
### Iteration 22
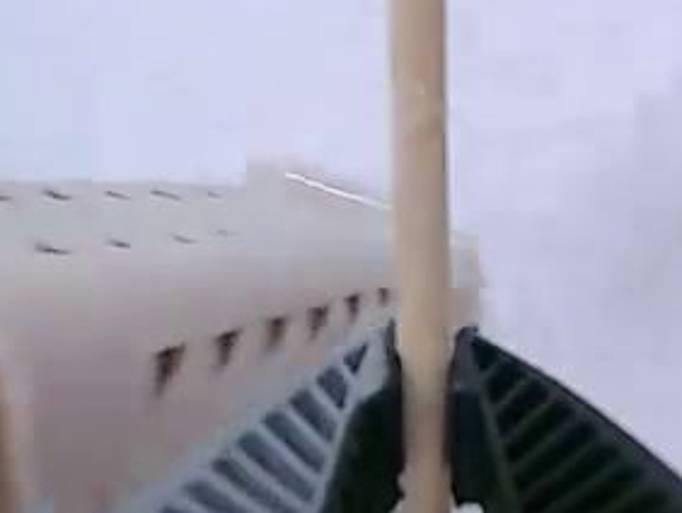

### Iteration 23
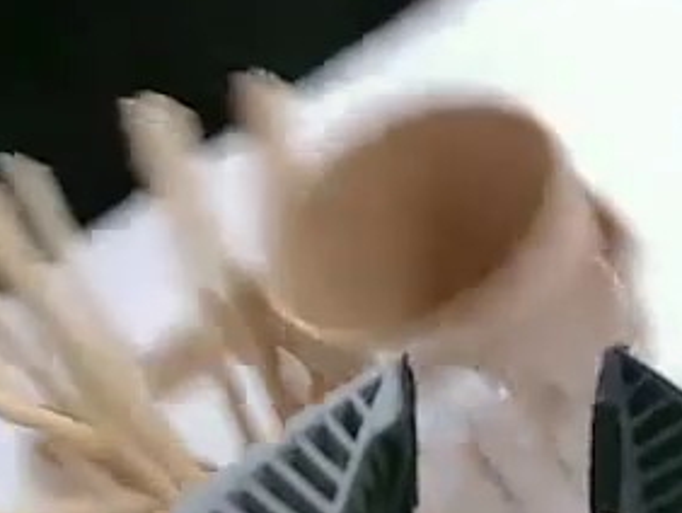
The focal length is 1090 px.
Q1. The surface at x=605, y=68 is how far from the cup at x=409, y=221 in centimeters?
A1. 22.9 cm

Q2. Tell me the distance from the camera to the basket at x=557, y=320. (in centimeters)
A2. 24.0 cm

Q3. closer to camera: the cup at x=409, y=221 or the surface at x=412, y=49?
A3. the cup at x=409, y=221

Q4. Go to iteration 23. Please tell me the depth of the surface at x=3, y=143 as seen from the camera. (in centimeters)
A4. 80.6 cm

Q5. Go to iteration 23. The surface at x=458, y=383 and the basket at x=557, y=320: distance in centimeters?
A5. 2.6 cm

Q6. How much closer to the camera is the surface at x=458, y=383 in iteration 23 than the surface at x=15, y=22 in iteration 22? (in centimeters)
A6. 8.5 cm

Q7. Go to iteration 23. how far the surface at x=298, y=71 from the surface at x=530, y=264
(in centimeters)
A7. 65.4 cm

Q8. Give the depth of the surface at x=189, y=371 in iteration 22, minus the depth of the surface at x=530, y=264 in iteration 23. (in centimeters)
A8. -5.2 cm

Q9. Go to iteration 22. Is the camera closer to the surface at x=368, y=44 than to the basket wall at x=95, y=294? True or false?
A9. false

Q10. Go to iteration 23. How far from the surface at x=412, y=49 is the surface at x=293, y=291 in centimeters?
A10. 30.9 cm

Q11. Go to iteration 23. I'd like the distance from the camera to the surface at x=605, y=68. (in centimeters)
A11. 48.0 cm

